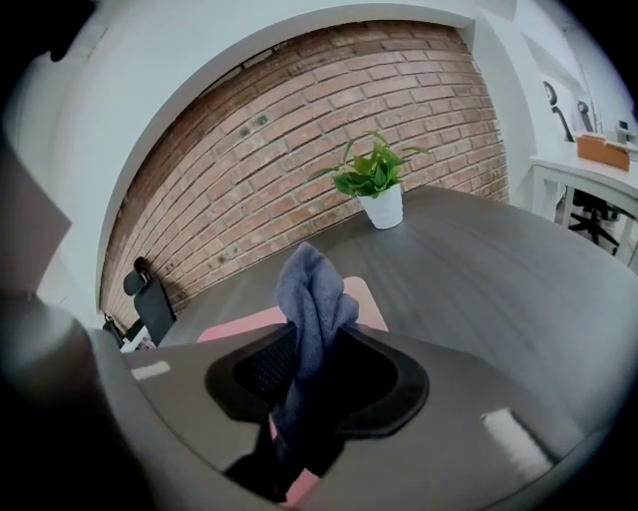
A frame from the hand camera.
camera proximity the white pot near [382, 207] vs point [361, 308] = Point [361, 308]
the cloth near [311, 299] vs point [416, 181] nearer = The cloth near [311, 299]
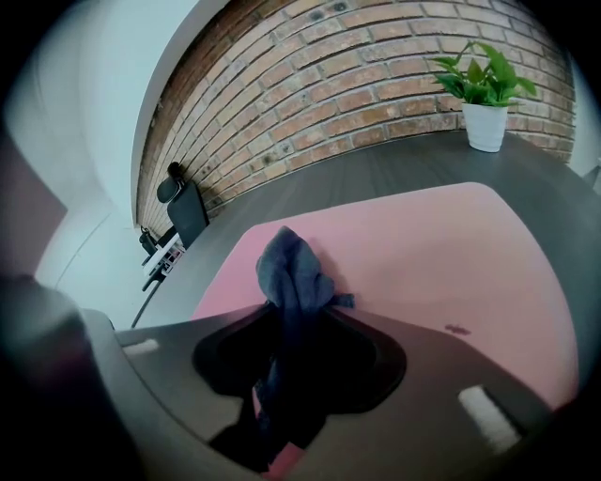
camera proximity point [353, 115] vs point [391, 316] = Point [391, 316]
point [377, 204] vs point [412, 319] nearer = Point [412, 319]
